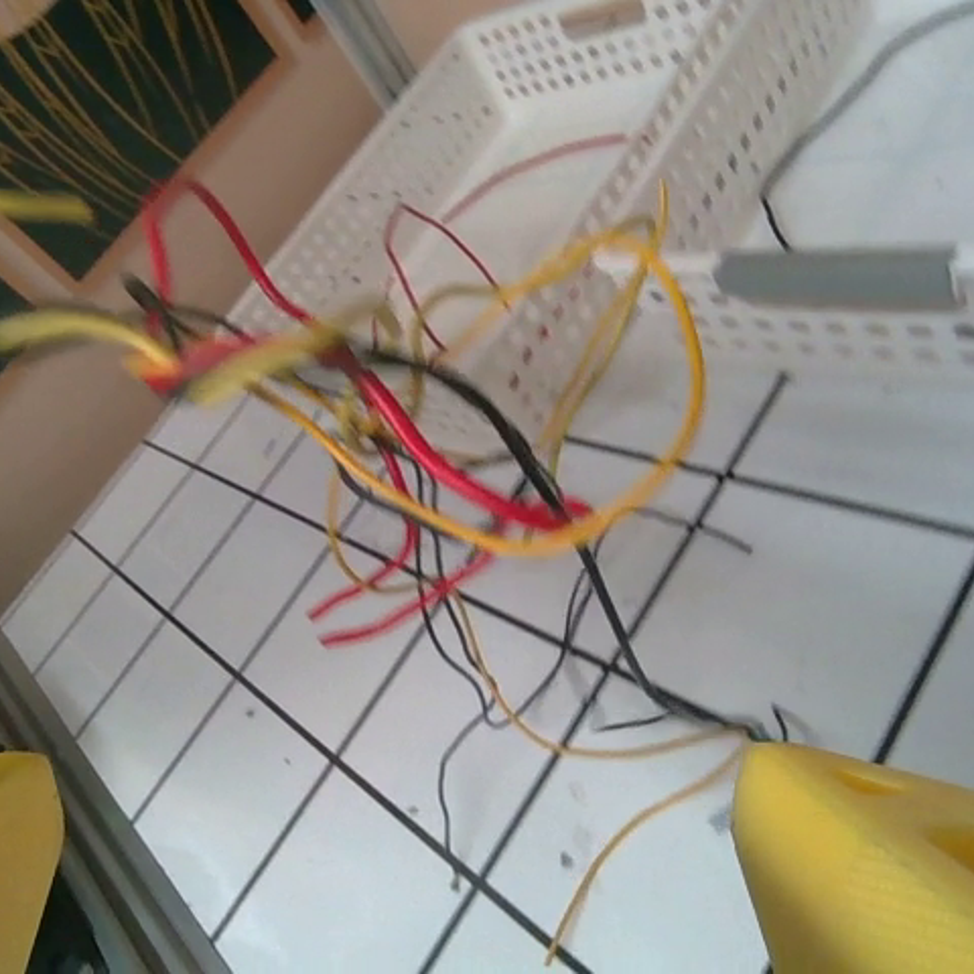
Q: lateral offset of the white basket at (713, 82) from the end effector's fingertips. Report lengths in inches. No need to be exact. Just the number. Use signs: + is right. 6
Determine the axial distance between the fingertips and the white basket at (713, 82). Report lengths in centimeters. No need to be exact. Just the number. 37
